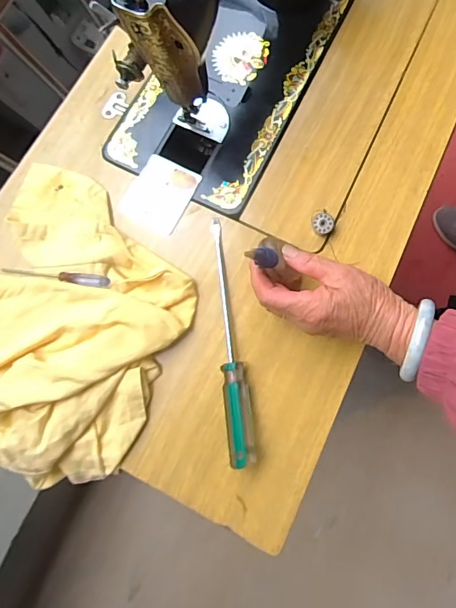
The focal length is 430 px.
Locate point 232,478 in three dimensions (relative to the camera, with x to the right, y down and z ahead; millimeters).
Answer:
(9, 149, 440)

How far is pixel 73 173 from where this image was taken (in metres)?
0.489

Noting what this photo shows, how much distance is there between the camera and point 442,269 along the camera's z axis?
1.078 m

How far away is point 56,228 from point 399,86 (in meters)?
0.412

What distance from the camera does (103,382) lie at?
443mm

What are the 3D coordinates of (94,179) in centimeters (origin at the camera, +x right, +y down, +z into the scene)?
(-14.5, -14.3, 48.6)

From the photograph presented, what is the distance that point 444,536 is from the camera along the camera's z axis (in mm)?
1076

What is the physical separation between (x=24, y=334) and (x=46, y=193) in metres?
0.149

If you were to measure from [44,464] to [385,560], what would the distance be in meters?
0.903

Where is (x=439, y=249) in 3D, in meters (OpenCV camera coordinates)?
(0.565, -0.149, 1.082)

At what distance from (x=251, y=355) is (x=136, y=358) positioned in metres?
0.108

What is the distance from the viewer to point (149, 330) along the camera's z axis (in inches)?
17.45

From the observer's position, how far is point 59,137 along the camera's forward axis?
500mm

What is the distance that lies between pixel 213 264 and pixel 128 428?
6.62 inches

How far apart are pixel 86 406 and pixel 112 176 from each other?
234 millimetres

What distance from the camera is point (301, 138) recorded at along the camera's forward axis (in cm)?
45.5

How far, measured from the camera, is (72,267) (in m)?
0.467

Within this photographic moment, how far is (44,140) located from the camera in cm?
50.1
